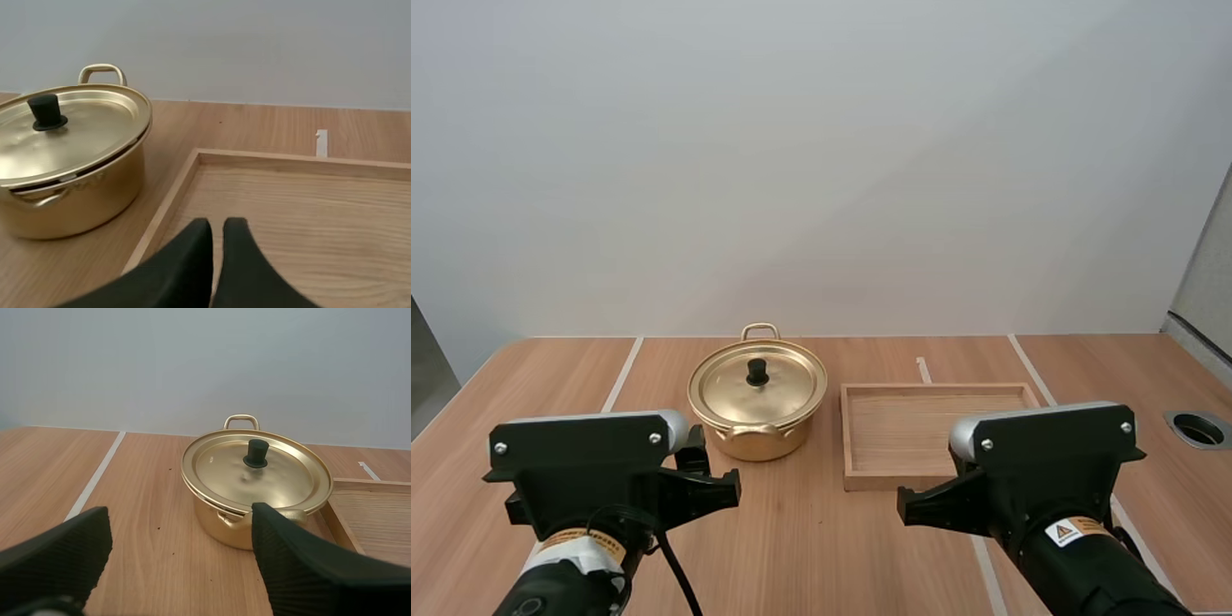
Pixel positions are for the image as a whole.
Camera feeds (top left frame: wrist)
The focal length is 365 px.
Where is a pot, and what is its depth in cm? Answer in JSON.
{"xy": [53, 154], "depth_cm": 28.2}
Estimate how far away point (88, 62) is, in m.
0.513
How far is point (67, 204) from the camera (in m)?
0.277
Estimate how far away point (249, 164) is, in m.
0.362
